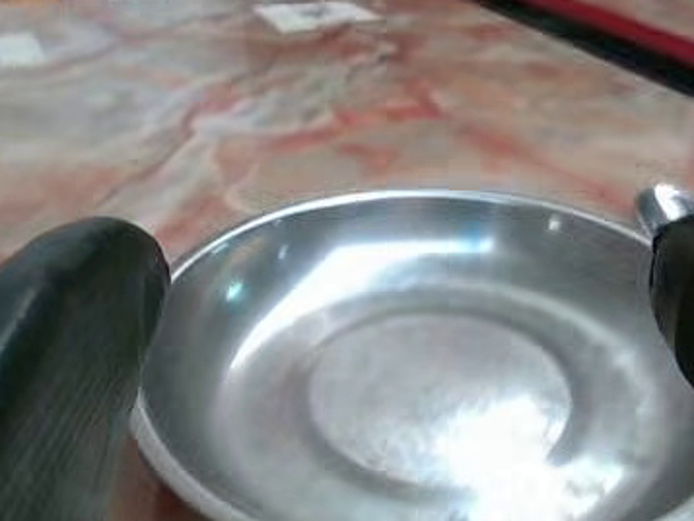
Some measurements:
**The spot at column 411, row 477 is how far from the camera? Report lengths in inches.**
8.1 inches, roughly.

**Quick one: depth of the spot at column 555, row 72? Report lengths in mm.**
Roughly 551 millimeters from the viewpoint.

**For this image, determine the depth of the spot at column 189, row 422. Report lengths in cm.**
Roughly 21.2 centimeters from the viewpoint.

